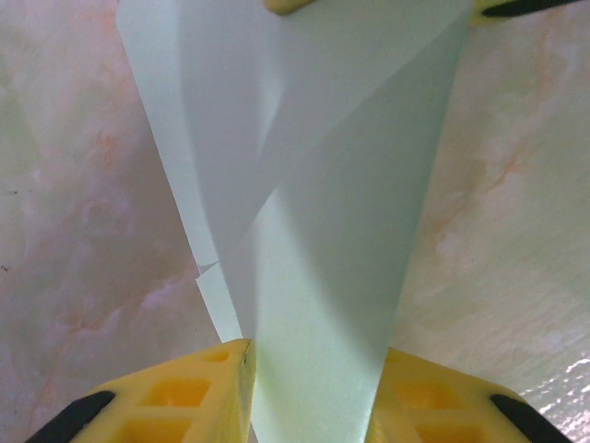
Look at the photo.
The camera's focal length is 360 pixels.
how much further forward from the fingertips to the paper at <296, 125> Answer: Close to 1.5in.
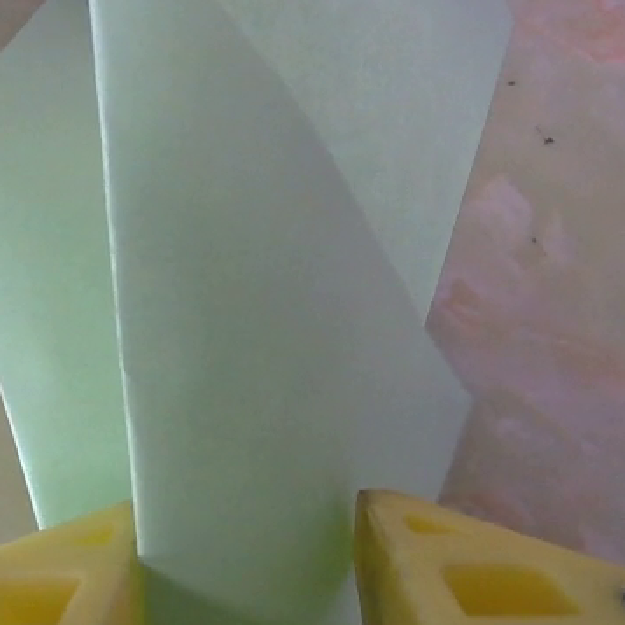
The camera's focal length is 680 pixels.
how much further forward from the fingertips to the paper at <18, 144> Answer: Close to 2.3in.
